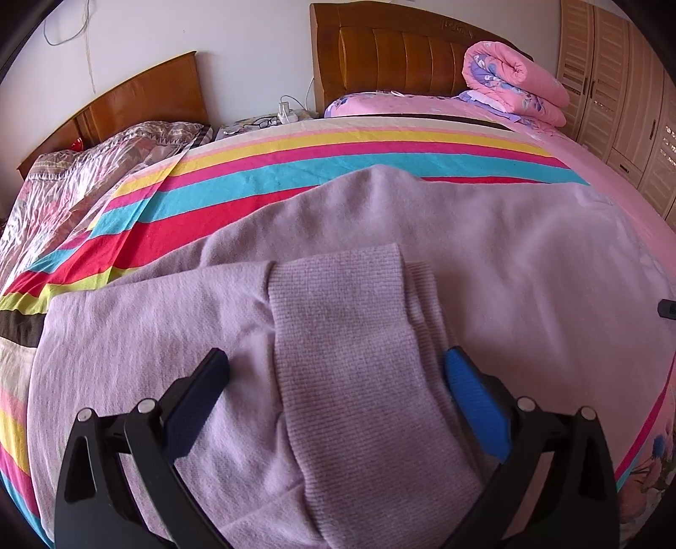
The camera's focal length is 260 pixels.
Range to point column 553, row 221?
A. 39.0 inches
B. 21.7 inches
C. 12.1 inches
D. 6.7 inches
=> D
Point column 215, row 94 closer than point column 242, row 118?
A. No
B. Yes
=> B
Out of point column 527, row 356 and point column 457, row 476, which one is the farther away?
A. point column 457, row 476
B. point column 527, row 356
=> B
